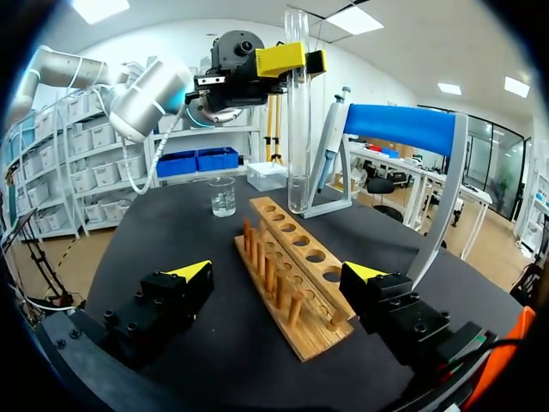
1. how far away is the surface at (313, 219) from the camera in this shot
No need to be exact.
0.4 m.
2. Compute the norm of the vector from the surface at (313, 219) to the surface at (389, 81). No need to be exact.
4.7 m.
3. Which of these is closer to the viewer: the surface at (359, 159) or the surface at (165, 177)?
The surface at (165, 177).
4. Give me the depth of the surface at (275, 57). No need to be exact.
0.1 m.
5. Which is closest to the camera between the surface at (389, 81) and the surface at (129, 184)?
The surface at (129, 184).
